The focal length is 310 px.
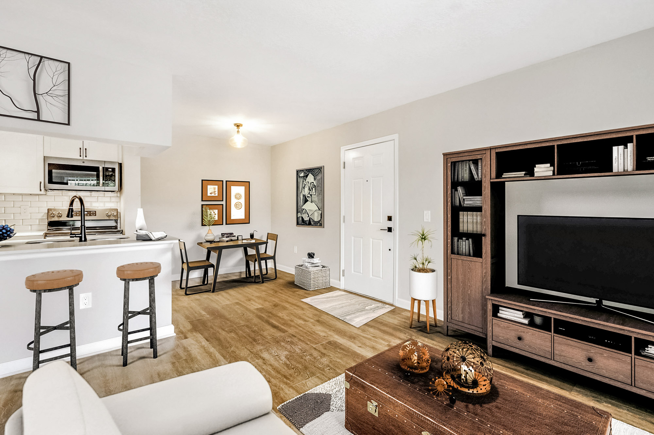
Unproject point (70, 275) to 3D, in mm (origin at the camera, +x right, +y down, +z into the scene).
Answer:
(-1918, 434, 2307)

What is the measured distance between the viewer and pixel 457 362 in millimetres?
1524

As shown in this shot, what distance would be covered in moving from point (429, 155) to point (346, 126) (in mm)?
1618

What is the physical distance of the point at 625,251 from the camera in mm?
2199

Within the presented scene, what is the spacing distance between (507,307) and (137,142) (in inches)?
148

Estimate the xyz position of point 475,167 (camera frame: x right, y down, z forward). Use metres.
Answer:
(1.46, -0.49, 3.02)

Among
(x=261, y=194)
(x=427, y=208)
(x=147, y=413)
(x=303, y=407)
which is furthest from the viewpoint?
(x=261, y=194)

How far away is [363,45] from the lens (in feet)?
8.39

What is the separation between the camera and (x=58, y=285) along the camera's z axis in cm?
223

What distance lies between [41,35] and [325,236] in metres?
4.05

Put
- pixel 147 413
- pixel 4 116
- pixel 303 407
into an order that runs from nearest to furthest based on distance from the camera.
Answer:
pixel 147 413
pixel 303 407
pixel 4 116

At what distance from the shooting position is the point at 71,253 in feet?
8.75

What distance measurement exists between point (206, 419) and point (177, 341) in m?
2.18

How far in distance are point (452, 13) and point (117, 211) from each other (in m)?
5.29

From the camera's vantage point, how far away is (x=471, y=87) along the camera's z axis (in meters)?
3.30

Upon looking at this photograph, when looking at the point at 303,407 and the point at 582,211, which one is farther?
the point at 582,211

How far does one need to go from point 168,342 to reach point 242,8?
2961mm

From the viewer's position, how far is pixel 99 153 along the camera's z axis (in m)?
4.59

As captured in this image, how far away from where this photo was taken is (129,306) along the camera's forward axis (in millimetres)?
2752

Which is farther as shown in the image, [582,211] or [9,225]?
[9,225]

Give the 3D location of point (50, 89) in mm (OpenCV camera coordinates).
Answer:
(-2310, -1072, 2574)

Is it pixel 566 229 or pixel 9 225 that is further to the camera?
pixel 9 225

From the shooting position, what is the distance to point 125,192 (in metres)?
4.54
